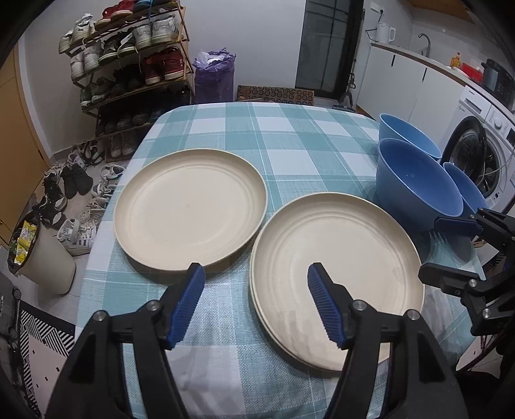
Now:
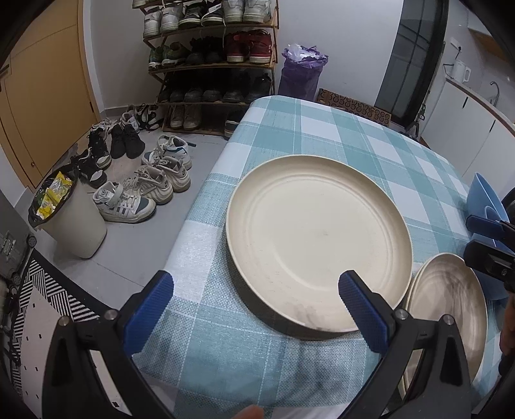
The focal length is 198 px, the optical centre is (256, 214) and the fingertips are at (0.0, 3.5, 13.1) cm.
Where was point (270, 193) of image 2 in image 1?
[148, 190]
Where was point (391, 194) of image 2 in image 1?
[268, 159]
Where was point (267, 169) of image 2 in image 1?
[146, 172]
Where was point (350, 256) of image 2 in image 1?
[212, 217]
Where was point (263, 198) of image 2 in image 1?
[144, 194]
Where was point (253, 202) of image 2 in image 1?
[136, 198]
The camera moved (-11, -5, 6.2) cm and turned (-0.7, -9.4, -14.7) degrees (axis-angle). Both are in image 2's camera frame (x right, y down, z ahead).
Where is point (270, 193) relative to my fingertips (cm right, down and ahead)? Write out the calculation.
Same point in image 1: (148, 190)
Lens distortion: too large to triangulate
Depth ≈ 20.9 cm
Right of the camera = (x − centre x) × depth / focal length = (270 − 256) × 20.9 / 198 = 1.5 cm
Down from the camera = (y − centre y) × depth / focal length = (193 − 214) × 20.9 / 198 = -2.2 cm
From the fingertips = (right, down, depth) − fingertips = (1.5, -2.2, 20.9) − (0.0, 3.5, 13.1) = (1.5, -5.7, 7.8) cm
If I closed now, would that point be between the fingertips? no
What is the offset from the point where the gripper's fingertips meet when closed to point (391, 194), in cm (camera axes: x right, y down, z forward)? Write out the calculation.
Same point in image 1: (268, 159)
Lens distortion: too large to triangulate
Depth ≈ 25.0 cm
Right of the camera ≈ 20.8 cm
Down from the camera ≈ -3.0 cm
From the fingertips = (right, down, depth) − fingertips = (20.8, -3.0, 25.0) − (0.0, 3.5, 13.1) = (20.8, -6.5, 11.9) cm
If I closed now, would that point be between the fingertips? no
